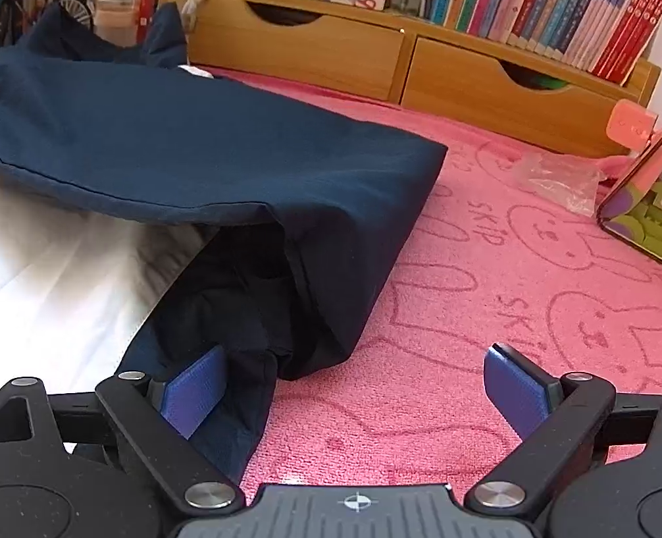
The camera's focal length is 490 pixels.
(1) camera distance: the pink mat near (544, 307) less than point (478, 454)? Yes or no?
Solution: no
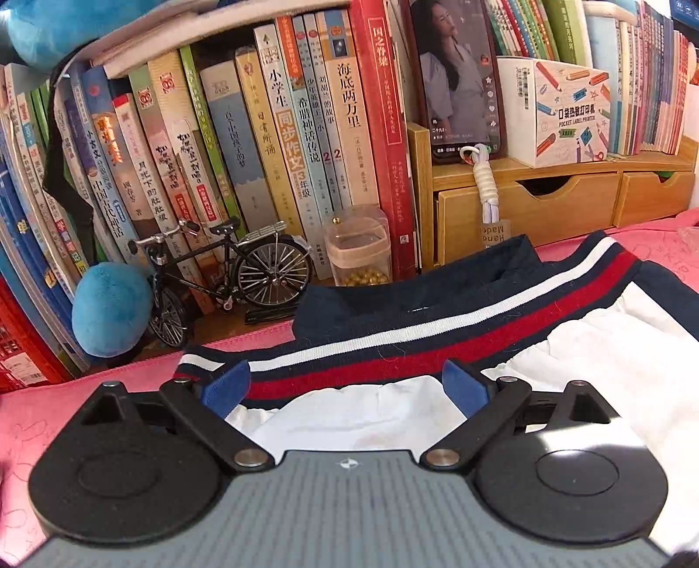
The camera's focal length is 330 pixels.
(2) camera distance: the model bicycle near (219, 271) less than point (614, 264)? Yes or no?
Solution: no
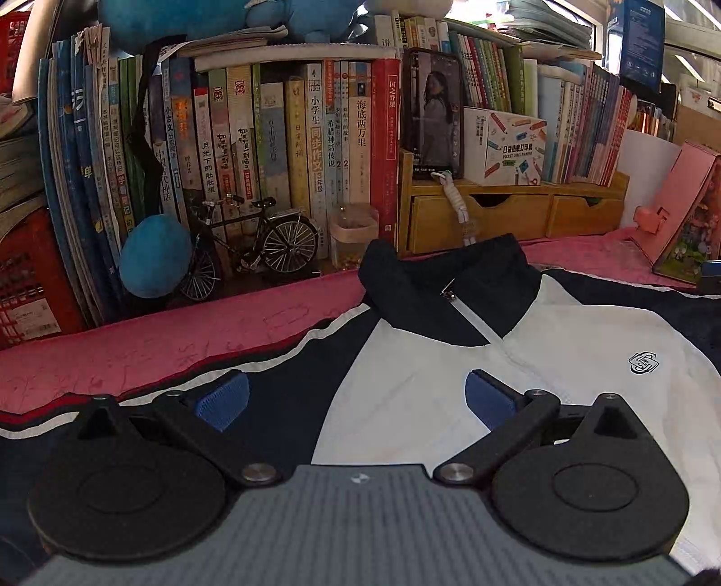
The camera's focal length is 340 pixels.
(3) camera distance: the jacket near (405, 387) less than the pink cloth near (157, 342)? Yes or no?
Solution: yes
